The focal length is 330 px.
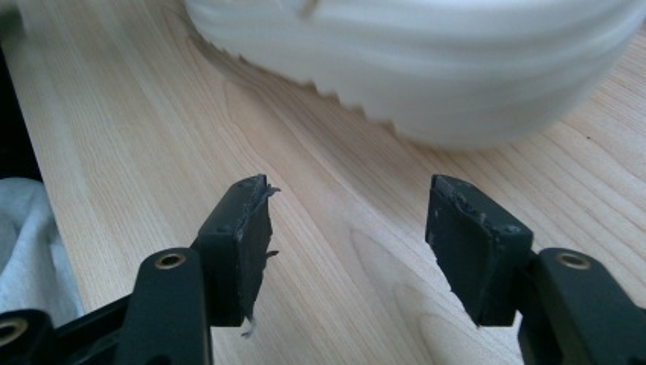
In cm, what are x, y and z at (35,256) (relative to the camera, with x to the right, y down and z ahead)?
(-15.7, 4.1, 18.0)

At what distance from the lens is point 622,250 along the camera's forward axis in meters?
0.131

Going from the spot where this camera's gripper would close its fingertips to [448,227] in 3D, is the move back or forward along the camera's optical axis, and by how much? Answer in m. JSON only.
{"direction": "back", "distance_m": 0.026}

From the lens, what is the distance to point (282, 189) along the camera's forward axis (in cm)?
17.0

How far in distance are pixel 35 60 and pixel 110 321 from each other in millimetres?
294

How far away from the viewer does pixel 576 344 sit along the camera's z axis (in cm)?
5.0

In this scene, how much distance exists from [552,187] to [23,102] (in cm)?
33.7

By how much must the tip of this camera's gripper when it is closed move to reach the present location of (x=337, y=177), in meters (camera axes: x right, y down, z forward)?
(-0.001, -0.009, 0.055)

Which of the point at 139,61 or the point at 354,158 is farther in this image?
the point at 139,61

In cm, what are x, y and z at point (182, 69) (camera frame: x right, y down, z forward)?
(-9.5, -7.7, 22.3)

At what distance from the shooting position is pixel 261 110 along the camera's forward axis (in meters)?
0.195

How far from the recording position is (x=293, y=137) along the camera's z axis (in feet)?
0.599

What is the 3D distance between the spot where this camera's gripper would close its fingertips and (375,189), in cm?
5.2

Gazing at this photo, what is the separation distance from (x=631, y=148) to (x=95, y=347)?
0.206 m

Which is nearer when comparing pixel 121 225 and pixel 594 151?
pixel 594 151

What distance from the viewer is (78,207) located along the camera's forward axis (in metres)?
0.189

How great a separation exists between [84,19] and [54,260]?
0.204m

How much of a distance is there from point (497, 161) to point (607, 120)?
0.055 meters

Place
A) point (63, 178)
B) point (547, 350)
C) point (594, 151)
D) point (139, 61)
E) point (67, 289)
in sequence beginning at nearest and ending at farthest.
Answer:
point (547, 350) < point (594, 151) < point (67, 289) < point (63, 178) < point (139, 61)

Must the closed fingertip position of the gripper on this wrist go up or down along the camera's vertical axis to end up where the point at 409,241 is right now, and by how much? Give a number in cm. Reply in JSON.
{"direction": "down", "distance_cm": 2.0}

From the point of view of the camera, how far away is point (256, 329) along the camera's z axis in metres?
0.143

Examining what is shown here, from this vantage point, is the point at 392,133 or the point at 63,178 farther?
the point at 63,178

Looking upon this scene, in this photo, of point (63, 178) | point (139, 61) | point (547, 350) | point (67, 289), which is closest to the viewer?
point (547, 350)

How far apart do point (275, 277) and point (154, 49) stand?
0.191 meters

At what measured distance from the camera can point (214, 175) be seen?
181 mm

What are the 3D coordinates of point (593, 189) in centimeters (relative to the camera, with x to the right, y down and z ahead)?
(11.8, 0.3, 14.3)

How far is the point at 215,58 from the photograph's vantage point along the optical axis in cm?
22.1
